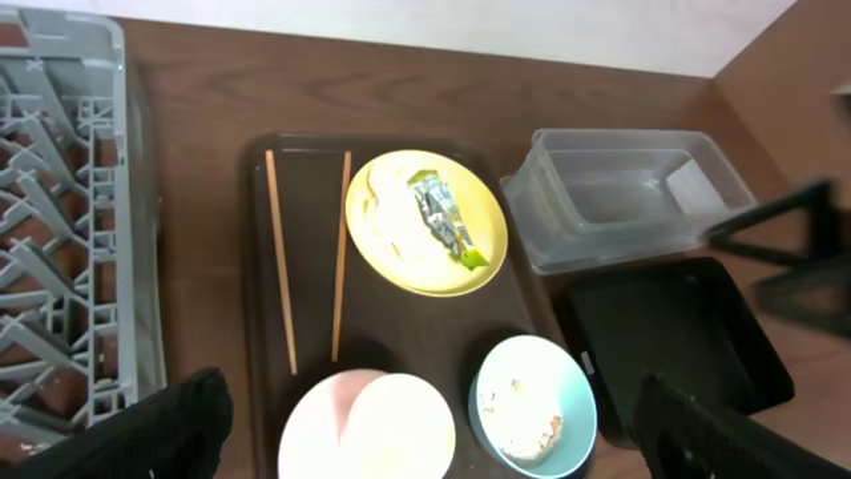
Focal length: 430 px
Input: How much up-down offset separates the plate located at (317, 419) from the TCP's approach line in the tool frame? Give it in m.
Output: Down 0.201 m
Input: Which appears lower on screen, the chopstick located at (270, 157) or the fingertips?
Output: The fingertips
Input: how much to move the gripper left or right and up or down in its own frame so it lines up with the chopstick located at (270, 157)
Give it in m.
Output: Left 0.170 m, down 0.052 m
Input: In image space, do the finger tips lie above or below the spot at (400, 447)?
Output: Above
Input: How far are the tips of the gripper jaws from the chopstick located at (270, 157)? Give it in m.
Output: Roughly 0.422 m
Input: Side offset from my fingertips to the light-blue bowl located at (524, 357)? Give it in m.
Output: Right 0.094 m
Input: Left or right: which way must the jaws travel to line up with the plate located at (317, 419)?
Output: Left
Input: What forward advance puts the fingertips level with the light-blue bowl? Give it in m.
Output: Roughly 0.258 m
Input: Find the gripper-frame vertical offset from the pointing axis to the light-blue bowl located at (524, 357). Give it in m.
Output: Down 0.216 m
